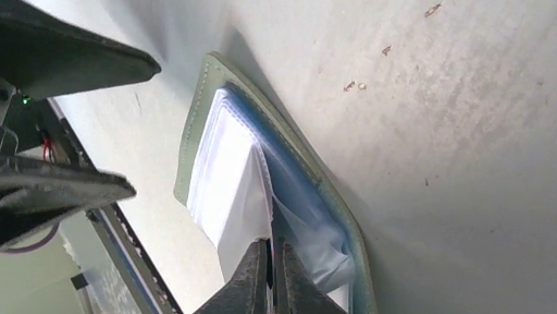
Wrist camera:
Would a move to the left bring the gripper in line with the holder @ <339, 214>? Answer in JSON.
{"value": false}

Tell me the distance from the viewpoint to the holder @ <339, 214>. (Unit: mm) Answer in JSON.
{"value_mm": 140}

